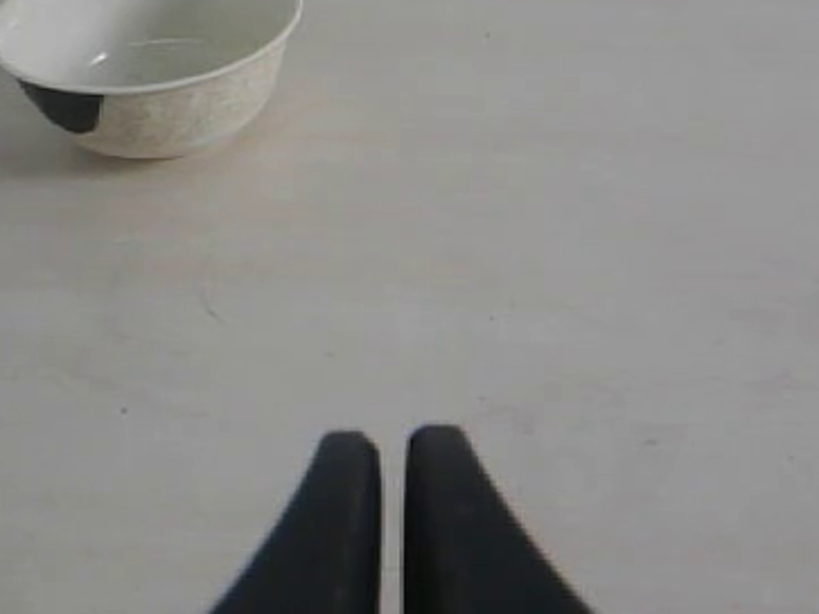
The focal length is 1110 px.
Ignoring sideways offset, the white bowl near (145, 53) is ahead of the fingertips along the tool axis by 39.6 centimeters.
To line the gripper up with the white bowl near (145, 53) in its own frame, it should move 10.8 centimeters left and 3.6 centimeters down.
